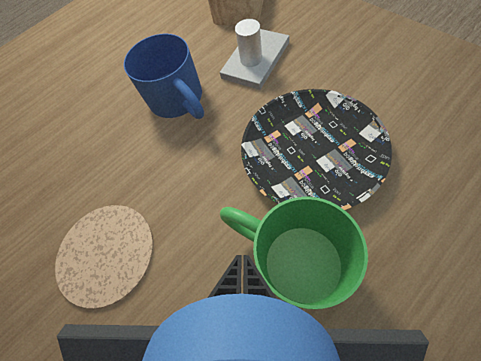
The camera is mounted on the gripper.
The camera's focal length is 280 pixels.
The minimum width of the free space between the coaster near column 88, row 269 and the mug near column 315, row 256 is 0.08 meters.
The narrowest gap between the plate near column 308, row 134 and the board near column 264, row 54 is 0.03 meters.
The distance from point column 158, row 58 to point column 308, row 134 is 0.20 meters.
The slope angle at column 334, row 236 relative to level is 85 deg.
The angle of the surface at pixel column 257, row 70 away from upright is 89 deg.
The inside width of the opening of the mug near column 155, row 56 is 0.07 meters.
